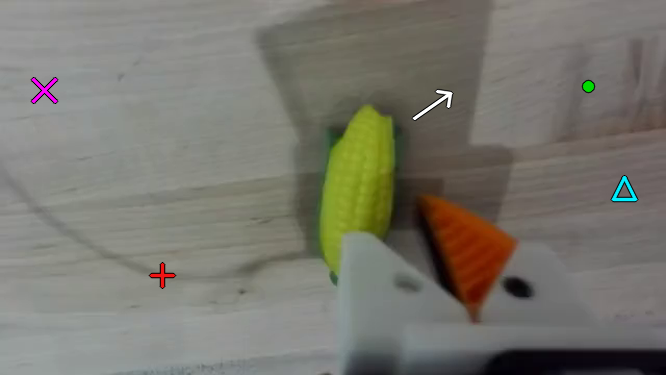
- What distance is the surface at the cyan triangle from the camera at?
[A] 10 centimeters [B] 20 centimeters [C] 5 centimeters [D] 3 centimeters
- [B] 20 centimeters
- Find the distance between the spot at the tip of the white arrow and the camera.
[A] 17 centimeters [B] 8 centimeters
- [A] 17 centimeters
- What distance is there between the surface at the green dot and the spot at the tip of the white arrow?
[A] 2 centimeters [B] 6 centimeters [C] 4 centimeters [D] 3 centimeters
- [B] 6 centimeters
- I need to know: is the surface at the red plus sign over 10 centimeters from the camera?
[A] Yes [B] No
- [A] Yes
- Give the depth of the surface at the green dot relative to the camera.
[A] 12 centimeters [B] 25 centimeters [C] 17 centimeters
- [C] 17 centimeters
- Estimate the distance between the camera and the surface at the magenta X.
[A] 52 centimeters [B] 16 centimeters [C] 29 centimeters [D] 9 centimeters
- [B] 16 centimeters
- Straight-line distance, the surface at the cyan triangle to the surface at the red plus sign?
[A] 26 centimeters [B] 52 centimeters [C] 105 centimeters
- [A] 26 centimeters
